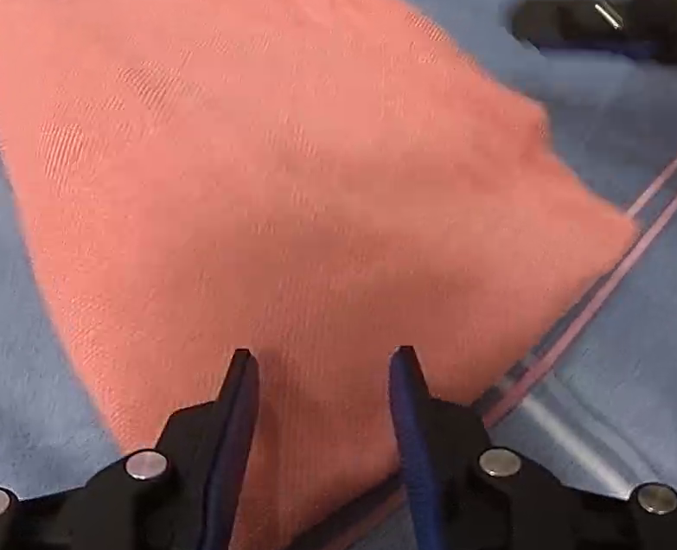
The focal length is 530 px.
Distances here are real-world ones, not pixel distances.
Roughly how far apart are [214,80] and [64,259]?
88 millimetres

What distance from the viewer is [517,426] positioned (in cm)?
14.7

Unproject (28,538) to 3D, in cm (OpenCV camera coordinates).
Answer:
(-4.6, 4.1, 6.3)

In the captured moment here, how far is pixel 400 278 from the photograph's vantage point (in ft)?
0.505

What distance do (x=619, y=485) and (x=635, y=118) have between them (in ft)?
0.685

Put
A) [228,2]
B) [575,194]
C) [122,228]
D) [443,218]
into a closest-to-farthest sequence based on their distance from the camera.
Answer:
[122,228] < [443,218] < [575,194] < [228,2]

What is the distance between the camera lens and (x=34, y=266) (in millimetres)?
142

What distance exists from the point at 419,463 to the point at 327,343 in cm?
5.7

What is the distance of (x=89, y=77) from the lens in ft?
0.543

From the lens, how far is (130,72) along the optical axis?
17.2cm

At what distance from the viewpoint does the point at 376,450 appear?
13.0cm

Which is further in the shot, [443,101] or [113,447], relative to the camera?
[443,101]

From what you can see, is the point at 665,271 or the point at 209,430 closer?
the point at 209,430

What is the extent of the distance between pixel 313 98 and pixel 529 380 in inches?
4.94

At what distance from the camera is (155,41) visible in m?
0.189

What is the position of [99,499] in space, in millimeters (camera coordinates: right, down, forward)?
(-35, 34, 68)

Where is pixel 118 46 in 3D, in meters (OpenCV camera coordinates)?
(-0.085, -0.087, 0.180)

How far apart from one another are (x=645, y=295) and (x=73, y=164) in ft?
0.696

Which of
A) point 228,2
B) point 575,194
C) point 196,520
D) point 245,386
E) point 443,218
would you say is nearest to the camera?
point 196,520

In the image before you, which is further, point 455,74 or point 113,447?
point 455,74

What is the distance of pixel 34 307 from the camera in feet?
0.474

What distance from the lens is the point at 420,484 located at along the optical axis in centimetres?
8.1

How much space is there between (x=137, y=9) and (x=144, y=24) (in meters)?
0.017
